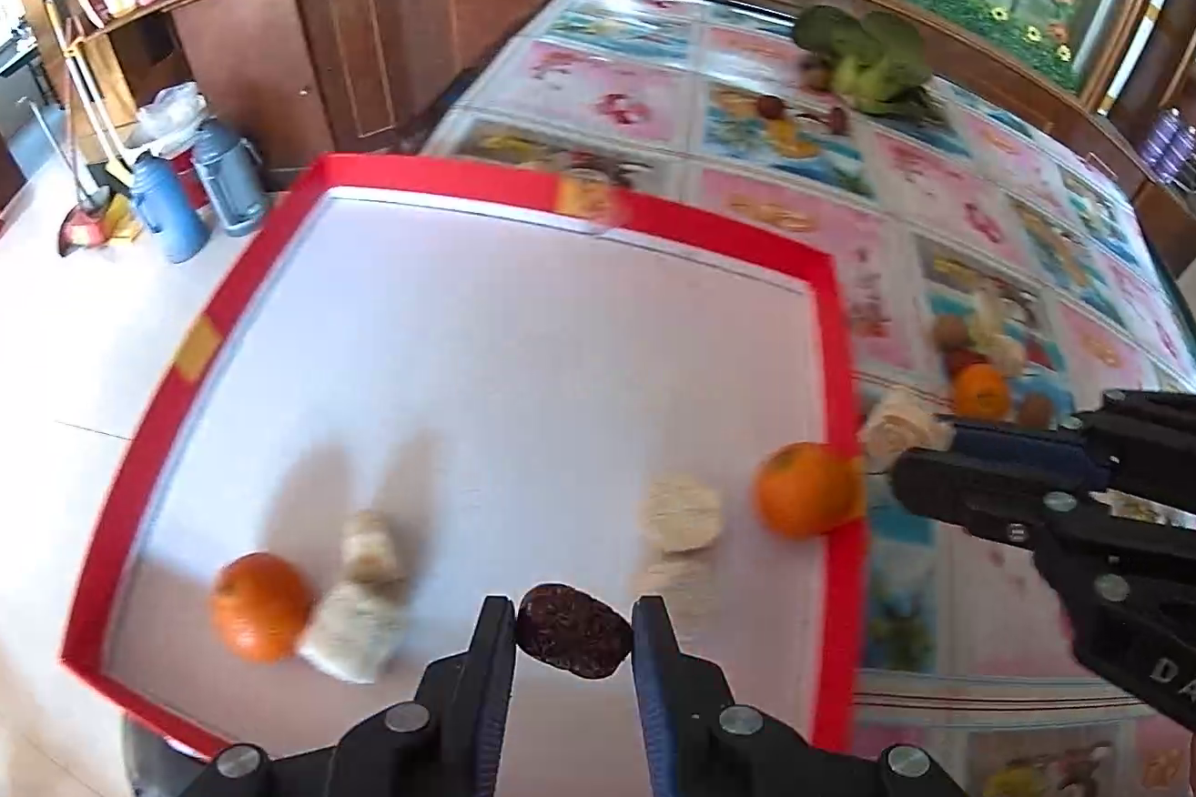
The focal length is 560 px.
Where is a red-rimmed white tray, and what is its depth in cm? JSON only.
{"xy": [836, 330], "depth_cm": 21.8}
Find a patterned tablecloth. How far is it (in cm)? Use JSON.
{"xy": [988, 609], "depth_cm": 18.9}
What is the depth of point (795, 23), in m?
0.33
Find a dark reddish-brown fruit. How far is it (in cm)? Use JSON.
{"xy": [573, 632], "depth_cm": 11.6}
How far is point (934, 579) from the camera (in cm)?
19.5
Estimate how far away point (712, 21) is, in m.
0.42
